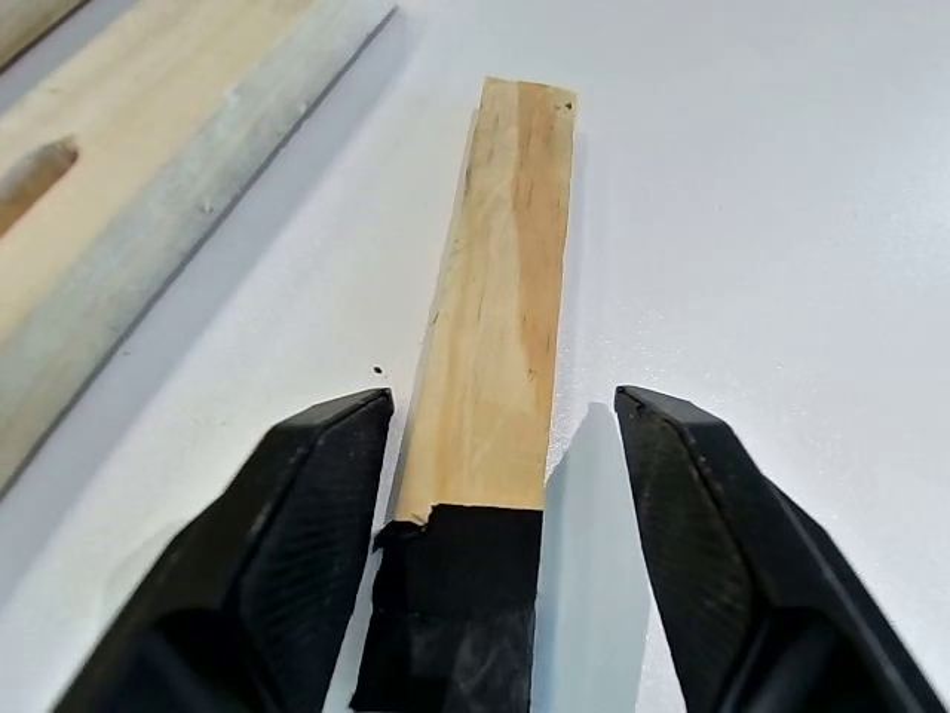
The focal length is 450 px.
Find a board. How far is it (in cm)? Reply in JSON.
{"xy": [477, 446], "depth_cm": 8.8}
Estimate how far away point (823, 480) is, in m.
0.11
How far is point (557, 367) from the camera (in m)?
0.12
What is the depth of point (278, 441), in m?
0.07
